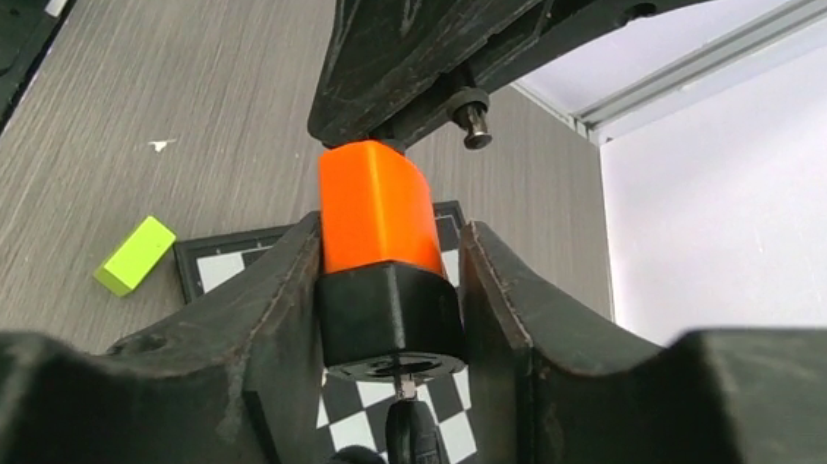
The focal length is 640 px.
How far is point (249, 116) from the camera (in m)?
0.566
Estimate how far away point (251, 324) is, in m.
0.083
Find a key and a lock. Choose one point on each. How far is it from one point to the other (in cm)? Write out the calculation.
Key: pixel (400, 445), depth ≈ 12.0 cm
Lock: pixel (376, 210), depth ≈ 12.5 cm
Gap in the image plane ≈ 4.5 cm
Depth gap = 12.5 - 12.0 = 0.5 cm
Total distance = sqrt(gap in the image plane^2 + depth gap^2) = sqrt(4.5^2 + 0.5^2) = 4.5 cm
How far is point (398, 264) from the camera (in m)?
0.120
